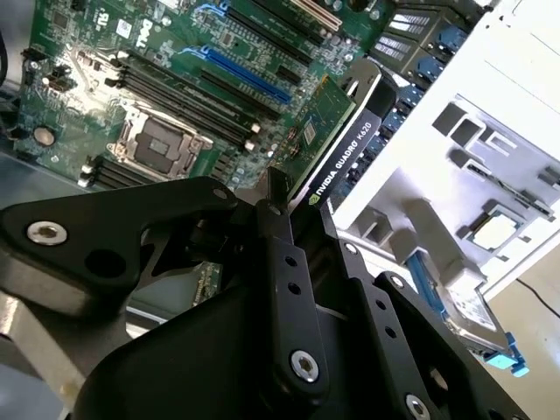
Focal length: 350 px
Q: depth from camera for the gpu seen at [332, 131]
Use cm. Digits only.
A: 12.2
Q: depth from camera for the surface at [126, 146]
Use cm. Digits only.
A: 38.0
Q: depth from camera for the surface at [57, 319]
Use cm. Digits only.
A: 6.3
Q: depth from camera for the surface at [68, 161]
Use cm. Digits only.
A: 39.3
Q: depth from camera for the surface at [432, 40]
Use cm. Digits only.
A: 22.9
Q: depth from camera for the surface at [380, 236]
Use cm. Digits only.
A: 42.7
